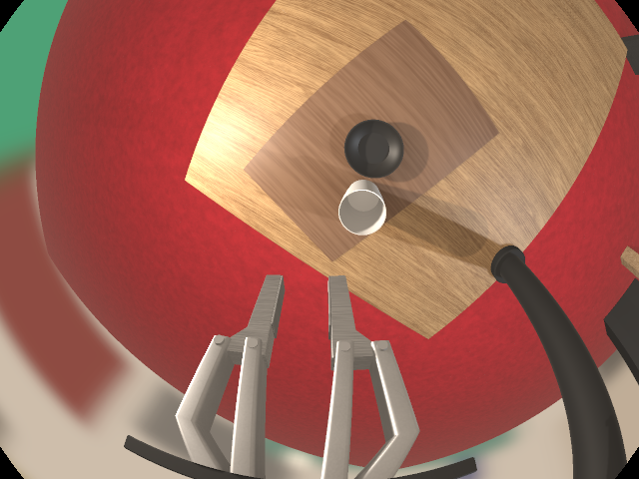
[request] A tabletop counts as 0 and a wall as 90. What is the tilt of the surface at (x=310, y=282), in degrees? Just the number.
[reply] 0
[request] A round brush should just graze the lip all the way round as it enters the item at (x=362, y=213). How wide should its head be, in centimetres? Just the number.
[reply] 6.8
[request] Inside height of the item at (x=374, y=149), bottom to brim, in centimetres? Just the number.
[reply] 2.3
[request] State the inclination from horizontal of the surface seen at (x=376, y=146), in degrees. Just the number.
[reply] 0
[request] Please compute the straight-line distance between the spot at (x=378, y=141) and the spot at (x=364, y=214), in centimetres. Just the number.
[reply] 13.6
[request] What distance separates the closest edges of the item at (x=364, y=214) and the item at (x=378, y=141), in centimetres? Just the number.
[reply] 0.8
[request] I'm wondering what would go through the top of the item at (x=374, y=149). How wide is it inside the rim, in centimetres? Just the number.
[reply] 9.9
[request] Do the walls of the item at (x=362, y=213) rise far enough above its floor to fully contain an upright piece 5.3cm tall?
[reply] Yes.
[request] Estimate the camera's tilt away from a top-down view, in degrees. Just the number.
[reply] 27
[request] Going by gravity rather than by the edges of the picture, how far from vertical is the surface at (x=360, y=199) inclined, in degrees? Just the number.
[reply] 90
